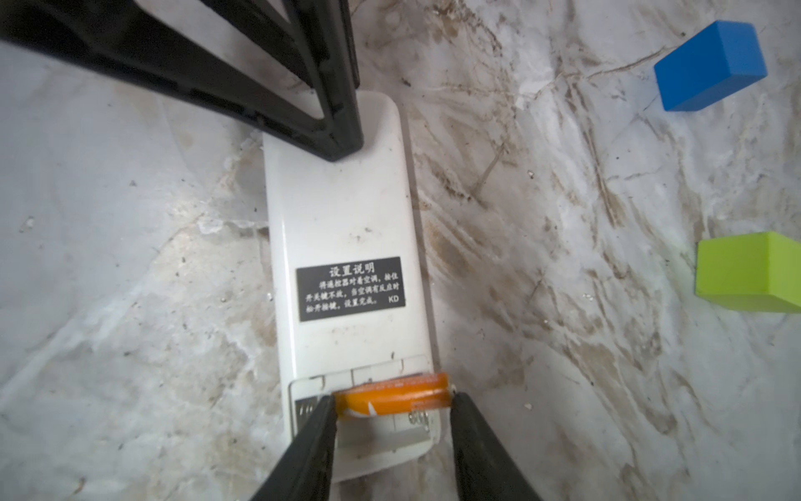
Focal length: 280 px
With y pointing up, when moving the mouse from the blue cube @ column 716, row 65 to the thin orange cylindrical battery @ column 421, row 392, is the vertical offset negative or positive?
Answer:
negative
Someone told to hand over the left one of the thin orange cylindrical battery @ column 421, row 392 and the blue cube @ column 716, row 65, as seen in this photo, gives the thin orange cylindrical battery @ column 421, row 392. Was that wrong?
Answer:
no
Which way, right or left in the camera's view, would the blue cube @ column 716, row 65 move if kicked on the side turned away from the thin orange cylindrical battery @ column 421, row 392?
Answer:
left
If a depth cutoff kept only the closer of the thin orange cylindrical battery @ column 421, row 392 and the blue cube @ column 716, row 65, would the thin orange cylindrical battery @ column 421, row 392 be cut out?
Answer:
no
